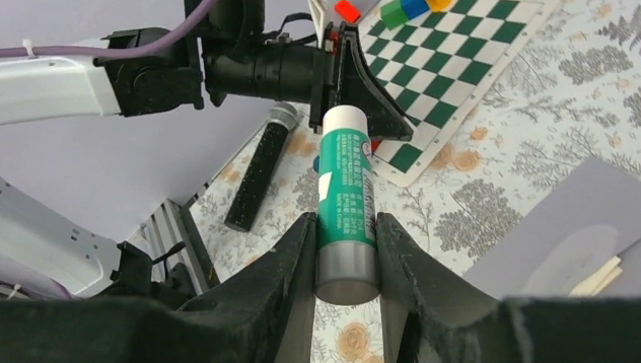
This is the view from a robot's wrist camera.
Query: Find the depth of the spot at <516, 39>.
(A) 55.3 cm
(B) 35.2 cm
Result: A
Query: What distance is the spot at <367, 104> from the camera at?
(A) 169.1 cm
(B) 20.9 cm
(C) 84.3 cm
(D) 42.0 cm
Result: D
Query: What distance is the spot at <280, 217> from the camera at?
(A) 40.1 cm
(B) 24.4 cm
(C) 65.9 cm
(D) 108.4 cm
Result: C
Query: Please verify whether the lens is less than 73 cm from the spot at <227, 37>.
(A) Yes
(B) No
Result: A
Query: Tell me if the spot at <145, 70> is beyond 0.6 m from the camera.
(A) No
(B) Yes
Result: A
